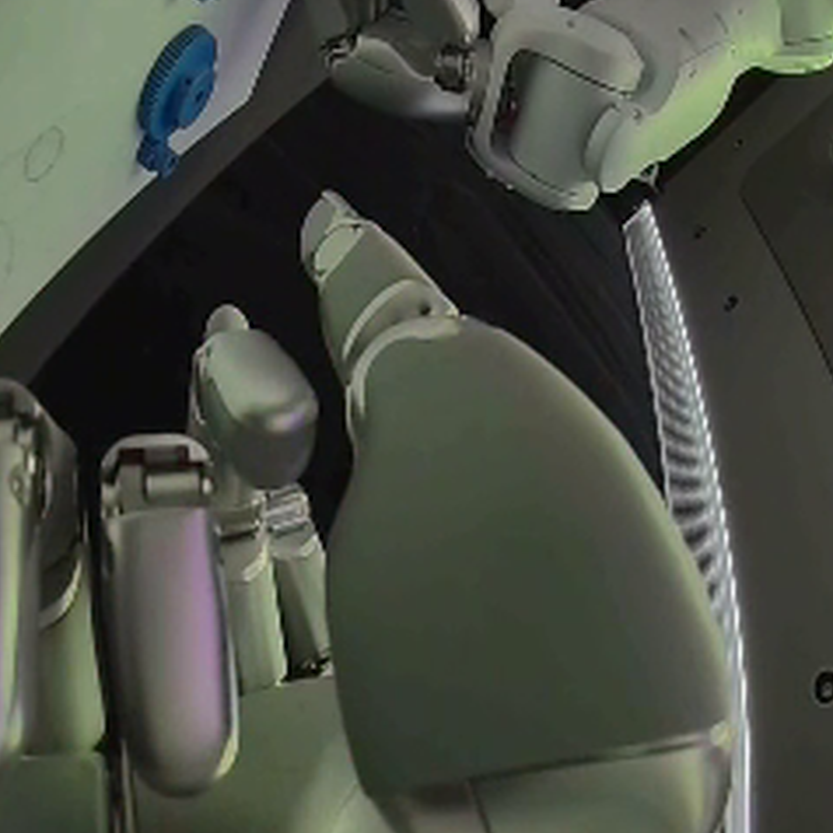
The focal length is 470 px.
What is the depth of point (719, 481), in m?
1.41
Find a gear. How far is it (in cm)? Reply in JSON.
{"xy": [180, 92], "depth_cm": 23.5}
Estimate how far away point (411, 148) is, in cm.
133.0
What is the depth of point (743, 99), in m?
2.17
